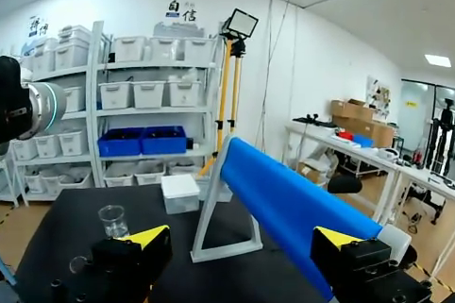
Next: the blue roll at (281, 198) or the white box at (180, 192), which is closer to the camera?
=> the blue roll
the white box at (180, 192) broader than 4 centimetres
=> yes
